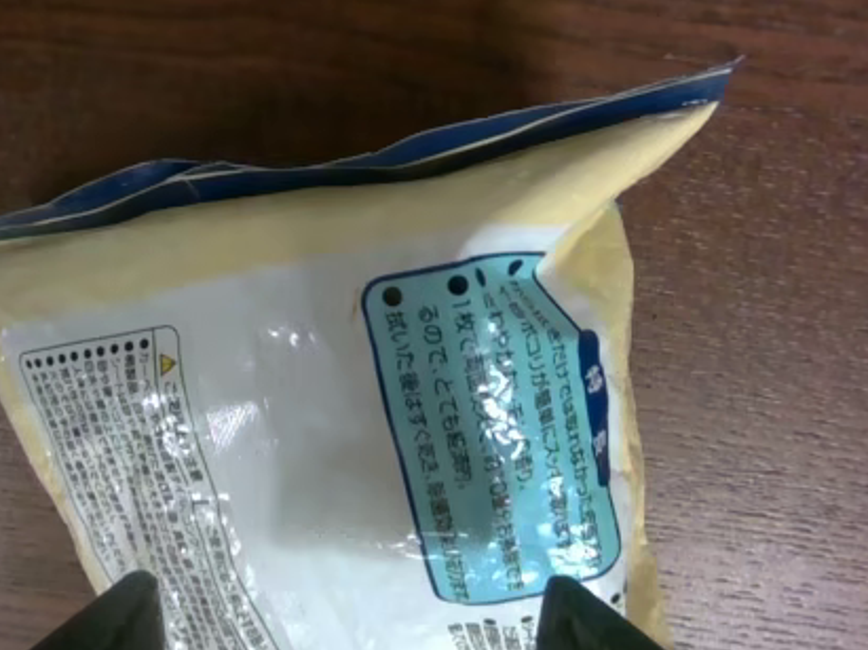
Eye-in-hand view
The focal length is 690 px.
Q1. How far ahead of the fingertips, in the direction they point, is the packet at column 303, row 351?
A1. 1.1 in ahead.

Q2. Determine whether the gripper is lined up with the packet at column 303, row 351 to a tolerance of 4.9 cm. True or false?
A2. True.

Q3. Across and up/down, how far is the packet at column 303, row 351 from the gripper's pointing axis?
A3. Move 0.3 in left and 1.1 in up.

